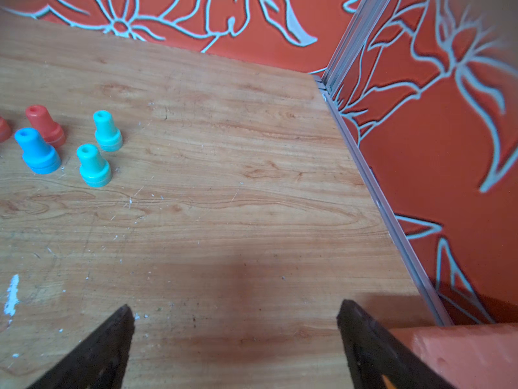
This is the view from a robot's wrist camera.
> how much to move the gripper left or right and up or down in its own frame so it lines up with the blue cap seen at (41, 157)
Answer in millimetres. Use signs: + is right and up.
(-190, 20)
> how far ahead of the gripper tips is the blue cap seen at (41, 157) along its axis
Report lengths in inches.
5.3
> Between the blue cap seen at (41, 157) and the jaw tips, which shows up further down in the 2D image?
the jaw tips
